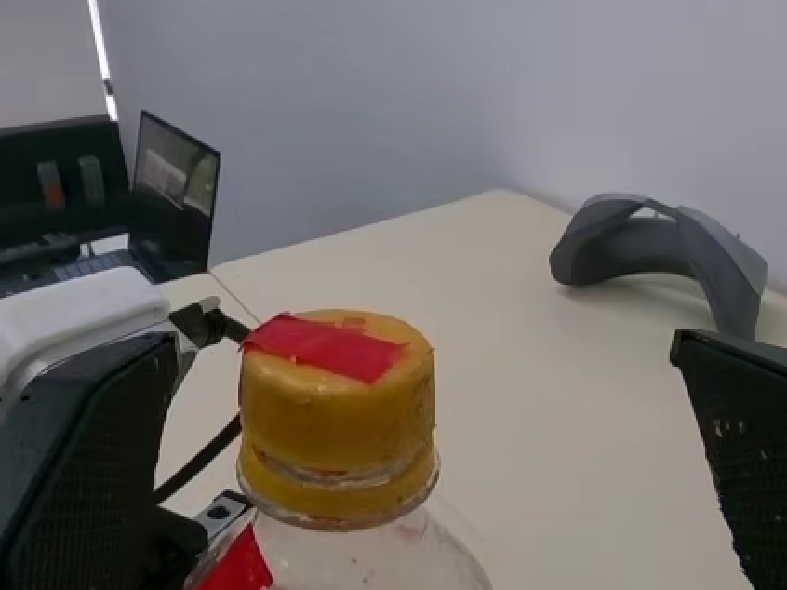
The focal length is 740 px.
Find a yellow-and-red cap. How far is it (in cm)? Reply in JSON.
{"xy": [335, 399], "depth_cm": 9.0}
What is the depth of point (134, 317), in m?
0.153
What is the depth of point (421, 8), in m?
0.913
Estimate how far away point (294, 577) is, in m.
0.106
